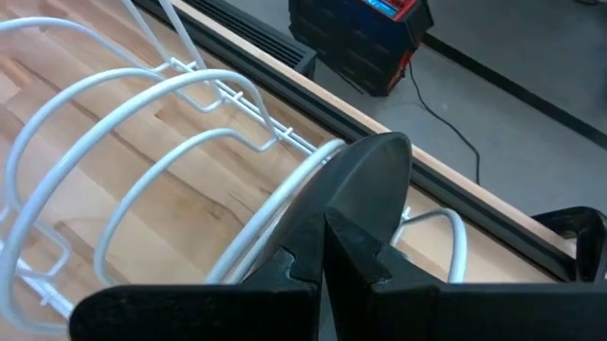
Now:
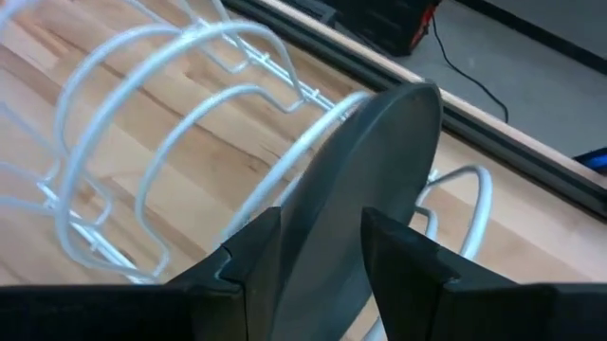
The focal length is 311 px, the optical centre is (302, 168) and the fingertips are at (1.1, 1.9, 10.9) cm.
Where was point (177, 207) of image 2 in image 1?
[137, 260]
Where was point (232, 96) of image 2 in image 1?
[206, 139]
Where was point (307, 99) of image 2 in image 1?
[280, 138]
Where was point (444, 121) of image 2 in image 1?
[412, 177]
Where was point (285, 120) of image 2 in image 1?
[256, 161]
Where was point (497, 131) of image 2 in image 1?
[464, 189]
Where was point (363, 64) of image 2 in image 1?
[336, 114]
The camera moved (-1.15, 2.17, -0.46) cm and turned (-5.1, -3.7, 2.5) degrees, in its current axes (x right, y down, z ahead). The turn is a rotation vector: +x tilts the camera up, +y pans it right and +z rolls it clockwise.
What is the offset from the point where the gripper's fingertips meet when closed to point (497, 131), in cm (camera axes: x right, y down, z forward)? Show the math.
Same point in image 1: (464, 189)
Lens distortion: small
With the camera's turn undone = (464, 189) rotated by (5.1, 3.7, -2.5) degrees = (490, 154)
Shift in y = 154 - 131 = 23 px
Pixels from centre = 154 - 168 = -14 px
Depth = (focal length * move down - pixels from centre * move ahead) / shift = (311 * 2.17 - (-14) * (-0.46)) / 23 = (674.87 - 6.44) / 23 = 668.43 / 23 = 29.1 cm
Right of the camera: about 18.5 cm
Down from the camera: about -3.5 cm
From the fingertips = (right, down, depth) - fingertips = (18.5, -3.5, 29.1) - (1.1, 1.9, 10.9) = (17.4, -5.4, 18.2) cm
Between the fingers? no
